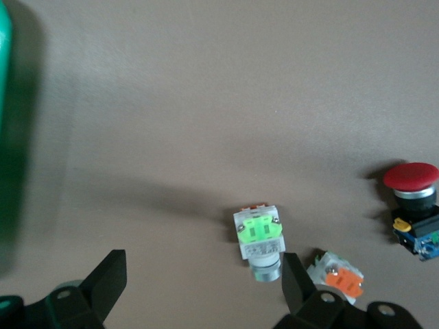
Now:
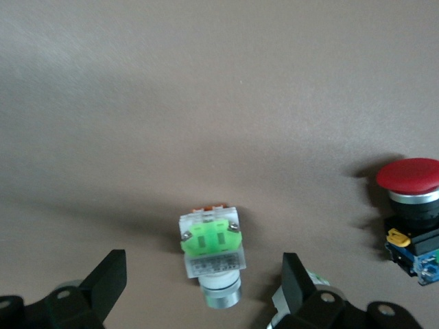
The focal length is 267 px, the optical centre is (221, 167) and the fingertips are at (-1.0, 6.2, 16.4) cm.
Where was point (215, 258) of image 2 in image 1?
[262, 244]
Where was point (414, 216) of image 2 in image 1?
[413, 207]
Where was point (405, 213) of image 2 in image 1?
[406, 206]
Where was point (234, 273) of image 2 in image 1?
[276, 255]
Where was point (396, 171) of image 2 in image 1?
[399, 174]
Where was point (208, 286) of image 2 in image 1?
[256, 264]
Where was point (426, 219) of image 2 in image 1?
[422, 210]
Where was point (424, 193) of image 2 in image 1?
[420, 190]
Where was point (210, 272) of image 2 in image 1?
[258, 254]
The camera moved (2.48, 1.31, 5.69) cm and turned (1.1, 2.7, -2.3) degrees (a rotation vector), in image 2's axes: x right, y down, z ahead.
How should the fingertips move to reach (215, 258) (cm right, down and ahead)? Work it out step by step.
Same point in image 1: (262, 244)
Lens distortion: small
Corrected for the turn = (262, 244) rotated by (-1.1, -2.7, 2.3) degrees = (246, 250)
Shift in x = 246 - 215 = 31 px
Pixels from centre = 246 - 221 = 25 px
Depth = (focal length * move right - pixels from centre * move ahead) / shift = (267 * 2.48 - 25 * 5.69) / 31 = (662.16 - 142.25) / 31 = 519.91 / 31 = 16.8 cm
Right of the camera = (x - centre x) * depth / focal length = (215 - 221) * 16.8 / 267 = -0.4 cm
Down from the camera = (y - centre y) * depth / focal length = (258 - 167) * 16.8 / 267 = 5.7 cm
Offset = (right, down, depth) - fingertips = (-0.4, 5.7, 16.8) - (-1.0, 6.2, 16.4) = (0.6, -0.5, 0.4) cm
Is that point where the fingertips would close? yes
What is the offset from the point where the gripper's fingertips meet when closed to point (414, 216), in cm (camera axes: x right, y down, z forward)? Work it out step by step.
Same point in image 1: (413, 207)
Lens distortion: small, but there's too little parallax to triangulate reliably
Estimated depth ≈ 16.5 cm
Right of the camera ≈ 12.1 cm
Down from the camera ≈ 3.1 cm
Offset = (right, down, depth) - fingertips = (12.1, 3.1, 16.5) - (-1.0, 6.2, 16.4) = (13.1, -3.1, 0.1) cm
Is that point where the fingertips would close? no
